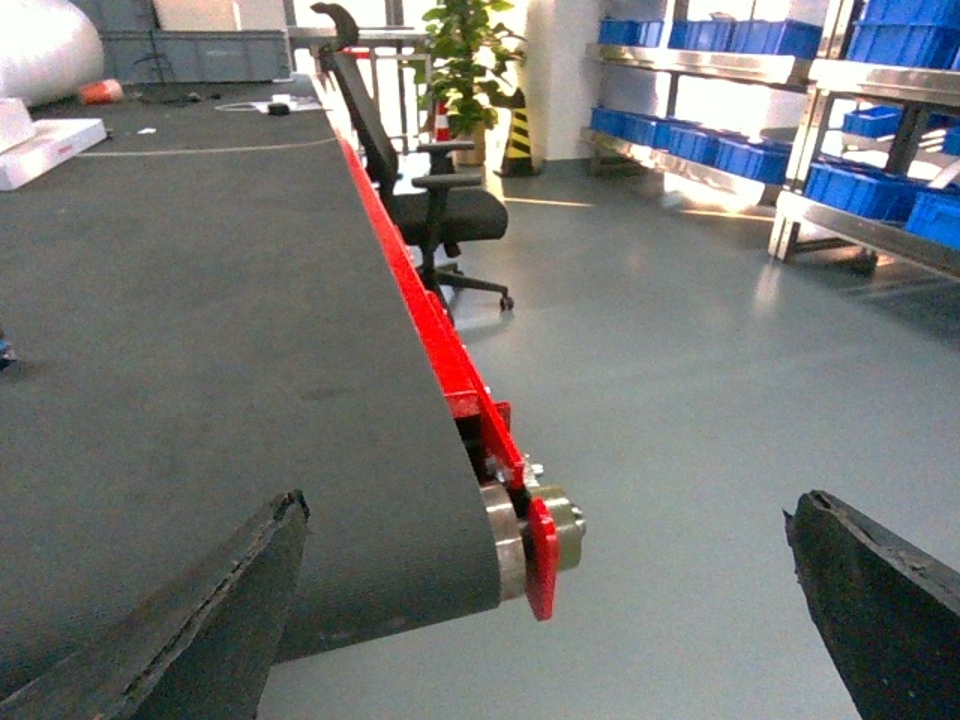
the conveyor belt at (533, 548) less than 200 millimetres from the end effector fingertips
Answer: no
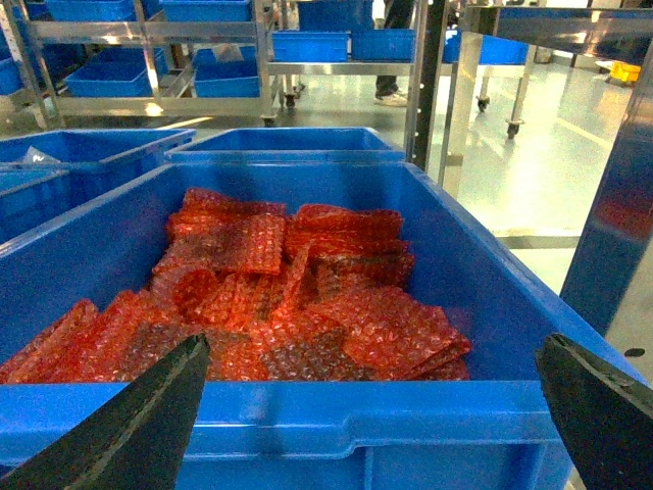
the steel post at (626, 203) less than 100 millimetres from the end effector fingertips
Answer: no
